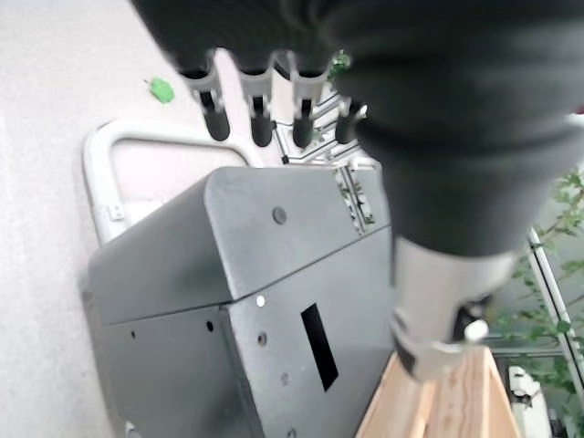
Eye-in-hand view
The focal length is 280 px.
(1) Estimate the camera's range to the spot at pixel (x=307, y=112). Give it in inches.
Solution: 6.1
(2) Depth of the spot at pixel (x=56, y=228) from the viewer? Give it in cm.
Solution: 50.9
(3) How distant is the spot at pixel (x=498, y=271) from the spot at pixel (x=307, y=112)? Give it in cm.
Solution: 11.8
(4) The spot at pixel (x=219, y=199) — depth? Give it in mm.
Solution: 278
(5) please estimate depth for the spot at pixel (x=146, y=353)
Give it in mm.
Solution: 353
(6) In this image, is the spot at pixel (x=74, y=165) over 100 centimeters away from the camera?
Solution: no
